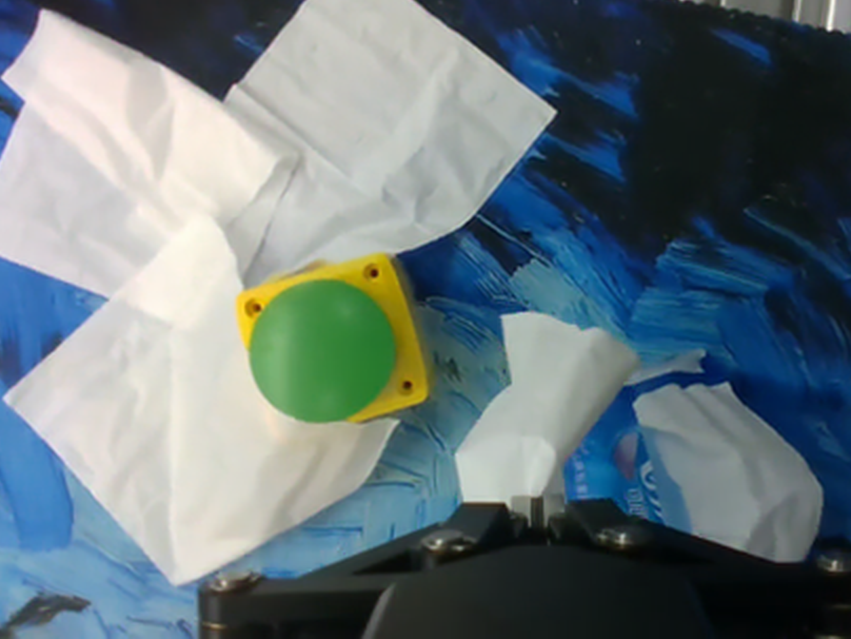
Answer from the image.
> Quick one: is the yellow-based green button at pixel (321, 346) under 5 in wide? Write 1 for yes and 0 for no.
1
